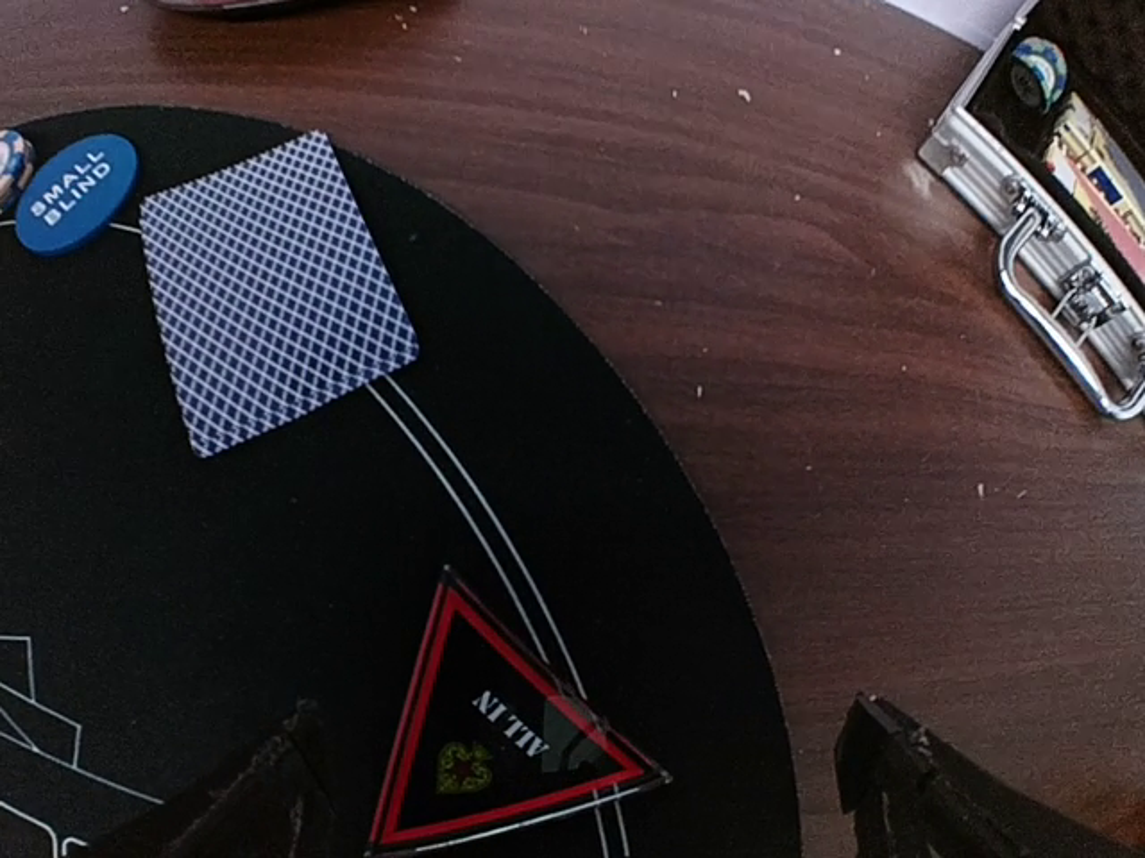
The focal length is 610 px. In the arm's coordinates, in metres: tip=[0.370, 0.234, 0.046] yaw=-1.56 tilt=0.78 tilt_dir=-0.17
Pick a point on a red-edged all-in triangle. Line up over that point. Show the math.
Red-edged all-in triangle: pixel (498, 749)
Spot straight below the gripper: (566, 723)
Error right in the image ≈ -0.015 m
Error up in the image ≈ -0.006 m
Image right, in the arm's axes = (cos(yaw), sin(yaw)) = (cos(-1.56), sin(-1.56)) = (0.011, -1.000)
Image up, in the arm's axes = (-sin(yaw), cos(yaw)) = (1.000, 0.011)
Move = error right · image right + error up · image up = -0.015 · (0.011, -1.000) + (-0.006) · (1.000, 0.011) = (-0.006, 0.015) m
Goal = tip + move = (0.370, 0.234) + (-0.006, 0.015) = (0.364, 0.249) m
Distance to move = √((-0.006)² + 0.015²) = 0.016 m
Lined up before moving (within 0.02 m)? 0.016 < 0.02, so yes
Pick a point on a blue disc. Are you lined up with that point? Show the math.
Blue disc: pixel (77, 192)
Spot straight below the gripper: (566, 723)
Error right in the image ≈ -0.158 m
Error up in the image ≈ 0.139 m
Image right, in the arm's axes = (cos(yaw), sin(yaw)) = (cos(-1.56), sin(-1.56)) = (0.011, -1.000)
Image up, in the arm's axes = (-sin(yaw), cos(yaw)) = (1.000, 0.011)
Move = error right · image right + error up · image up = -0.158 · (0.011, -1.000) + 0.139 · (1.000, 0.011) = (0.137, 0.160) m
Goal = tip + move = (0.370, 0.234) + (0.137, 0.160) = (0.507, 0.394) m
Distance to move = √(0.137² + 0.160²) = 0.211 m
Lined up (within 0.02 m)? 0.211 ≥ 0.02, so no
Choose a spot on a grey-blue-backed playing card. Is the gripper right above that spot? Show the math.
Grey-blue-backed playing card: pixel (279, 311)
Spot straight below the gripper: (566, 723)
Error right in the image ≈ -0.074 m
Error up in the image ≈ 0.097 m
Image right, in the arm's axes = (cos(yaw), sin(yaw)) = (cos(-1.56), sin(-1.56)) = (0.011, -1.000)
Image up, in the arm's axes = (-sin(yaw), cos(yaw)) = (1.000, 0.011)
Move = error right · image right + error up · image up = -0.074 · (0.011, -1.000) + 0.097 · (1.000, 0.011) = (0.096, 0.075) m
Goal = tip + move = (0.370, 0.234) + (0.096, 0.075) = (0.466, 0.309) m
Distance to move = √(0.096² + 0.075²) = 0.122 m
Lined up (within 0.02 m)? 0.122 ≥ 0.02, so no
